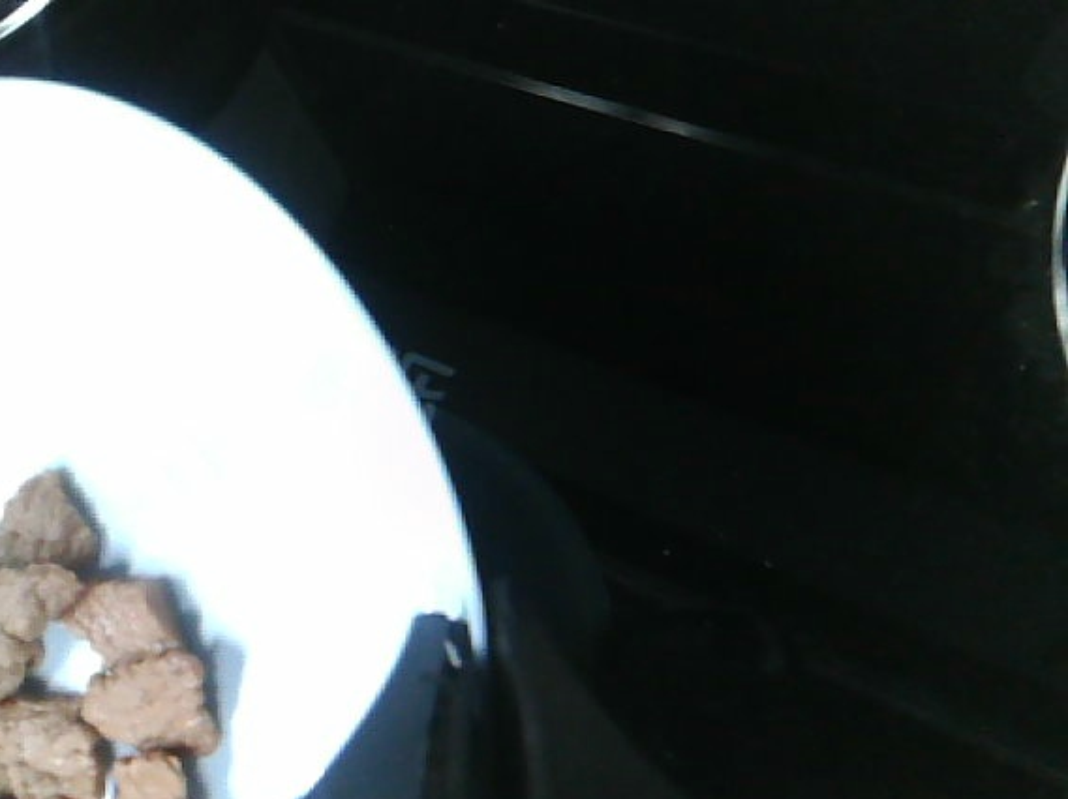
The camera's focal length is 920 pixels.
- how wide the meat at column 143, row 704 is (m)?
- About 0.014 m across.
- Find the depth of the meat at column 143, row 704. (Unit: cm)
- The camera is 14.6 cm from the meat at column 143, row 704.
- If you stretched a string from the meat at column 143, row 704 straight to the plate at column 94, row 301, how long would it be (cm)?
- I get 6.4 cm.
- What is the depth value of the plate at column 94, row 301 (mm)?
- Maybe 147 mm.
